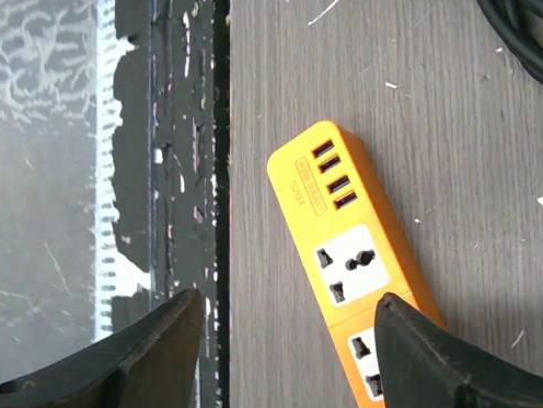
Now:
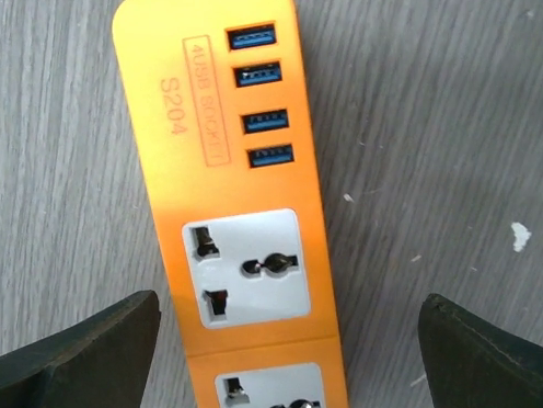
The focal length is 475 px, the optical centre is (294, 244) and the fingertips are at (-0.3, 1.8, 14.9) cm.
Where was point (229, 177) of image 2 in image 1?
[328, 217]
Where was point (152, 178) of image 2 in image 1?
[293, 230]
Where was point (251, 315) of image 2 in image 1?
[357, 293]
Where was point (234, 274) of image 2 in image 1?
[343, 270]
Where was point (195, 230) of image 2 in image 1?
[319, 252]
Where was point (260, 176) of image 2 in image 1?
[342, 211]
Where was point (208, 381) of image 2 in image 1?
[343, 342]
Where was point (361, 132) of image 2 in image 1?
[412, 180]
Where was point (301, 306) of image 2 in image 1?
[383, 280]
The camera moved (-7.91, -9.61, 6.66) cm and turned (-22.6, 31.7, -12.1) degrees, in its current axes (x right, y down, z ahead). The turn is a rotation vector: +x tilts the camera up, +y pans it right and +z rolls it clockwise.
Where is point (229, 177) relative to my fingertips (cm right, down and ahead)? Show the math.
In image 1: (328, 217)
Lens distortion: small
Without the rotation = (328, 217) rotated by (22.6, -31.7, 12.1) degrees = (62, -31)
Disparity in y = -31 - 177 = -208 px
Pixels from centre = -31 - 244 = -275 px
Depth = (focal length * move down - pixels from centre * move ahead) / disparity = (475 * (-9.61) - (-275) * 6.66) / (-208) = (-4564.75 - (-1831.5)) / (-208) = -2733.25 / (-208) = 13.1 cm
Right of the camera = (x - centre x) * depth / focal length = (229 - 294) * 13.1 / 475 = -1.8 cm
Down from the camera = (y - centre y) * depth / focal length = (177 - 244) * 13.1 / 475 = -1.8 cm
Offset = (right, down, depth) - fingertips = (-1.8, -1.8, 13.1) - (-0.3, 1.8, 14.9) = (-1.5, -3.6, -1.8) cm
Between the fingers? no
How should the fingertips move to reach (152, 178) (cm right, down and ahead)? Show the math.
In image 1: (293, 230)
Lens distortion: small
Without the rotation = (293, 230) rotated by (22.6, -31.7, 12.1) degrees = (9, -31)
Disparity in y = -31 - 178 = -209 px
Pixels from centre = -31 - 244 = -275 px
Depth = (focal length * move down - pixels from centre * move ahead) / disparity = (475 * (-9.61) - (-275) * 6.66) / (-209) = (-4564.75 - (-1831.5)) / (-209) = -2733.25 / (-209) = 13.1 cm
Right of the camera = (x - centre x) * depth / focal length = (152 - 294) * 13.1 / 475 = -3.9 cm
Down from the camera = (y - centre y) * depth / focal length = (178 - 244) * 13.1 / 475 = -1.8 cm
Offset = (right, down, depth) - fingertips = (-3.9, -1.8, 13.1) - (-0.3, 1.8, 14.9) = (-3.6, -3.6, -1.8) cm
Between the fingers? no
